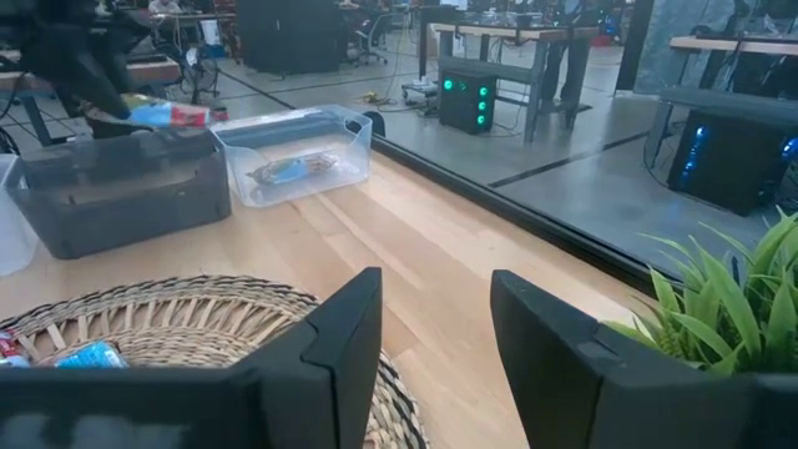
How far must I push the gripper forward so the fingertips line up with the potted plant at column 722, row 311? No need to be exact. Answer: 2cm more.
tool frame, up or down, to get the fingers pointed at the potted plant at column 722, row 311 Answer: You'd move down.
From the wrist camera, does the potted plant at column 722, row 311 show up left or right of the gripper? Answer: Right, as far as I can tell.
